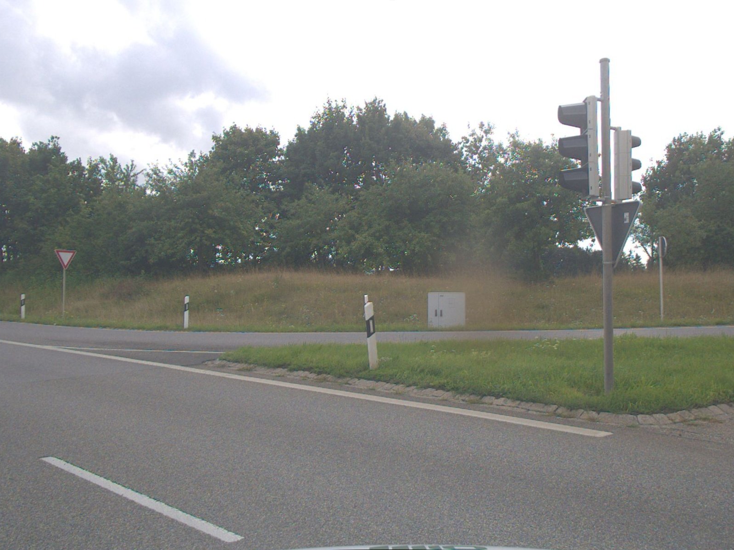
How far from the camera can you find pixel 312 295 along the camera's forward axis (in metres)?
31.0

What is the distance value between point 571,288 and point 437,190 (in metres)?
10.3

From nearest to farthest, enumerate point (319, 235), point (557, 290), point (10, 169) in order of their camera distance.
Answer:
point (557, 290), point (319, 235), point (10, 169)

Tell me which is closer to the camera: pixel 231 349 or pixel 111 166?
pixel 231 349

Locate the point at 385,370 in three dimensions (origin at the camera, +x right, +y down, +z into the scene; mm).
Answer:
(271, 1309, 10679)

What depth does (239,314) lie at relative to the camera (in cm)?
2978

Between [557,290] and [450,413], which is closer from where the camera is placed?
[450,413]

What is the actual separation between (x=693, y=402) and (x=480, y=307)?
1914cm

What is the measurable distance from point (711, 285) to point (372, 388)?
23227mm

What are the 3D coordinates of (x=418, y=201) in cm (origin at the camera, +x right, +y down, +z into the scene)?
(262, -355, 3748)

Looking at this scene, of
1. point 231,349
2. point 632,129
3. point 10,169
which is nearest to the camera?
point 632,129

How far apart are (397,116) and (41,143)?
1062 inches

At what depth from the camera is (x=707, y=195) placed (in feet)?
138

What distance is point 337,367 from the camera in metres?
11.2

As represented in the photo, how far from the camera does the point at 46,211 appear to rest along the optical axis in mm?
52446

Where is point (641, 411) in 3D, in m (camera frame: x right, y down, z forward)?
(2.91, 1.38, 7.78)

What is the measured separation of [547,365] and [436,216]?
91.1 feet

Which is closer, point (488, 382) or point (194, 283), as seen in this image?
point (488, 382)

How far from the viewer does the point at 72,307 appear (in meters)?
35.1

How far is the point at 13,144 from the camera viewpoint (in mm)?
58400

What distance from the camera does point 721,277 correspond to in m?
29.7

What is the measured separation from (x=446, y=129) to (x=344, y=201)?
585 inches

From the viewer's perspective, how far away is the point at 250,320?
93.4ft
